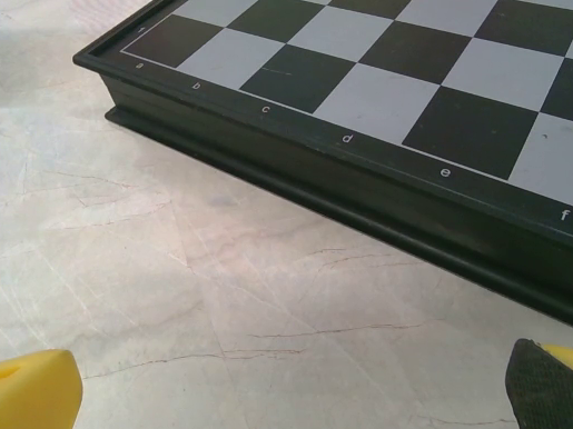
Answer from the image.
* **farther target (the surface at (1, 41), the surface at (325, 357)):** the surface at (1, 41)
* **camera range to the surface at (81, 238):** 209 millimetres
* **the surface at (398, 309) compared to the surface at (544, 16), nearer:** the surface at (398, 309)
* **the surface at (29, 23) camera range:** 350 millimetres
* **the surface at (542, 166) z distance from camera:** 151 millimetres
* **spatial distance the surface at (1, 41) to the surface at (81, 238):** 231 millimetres
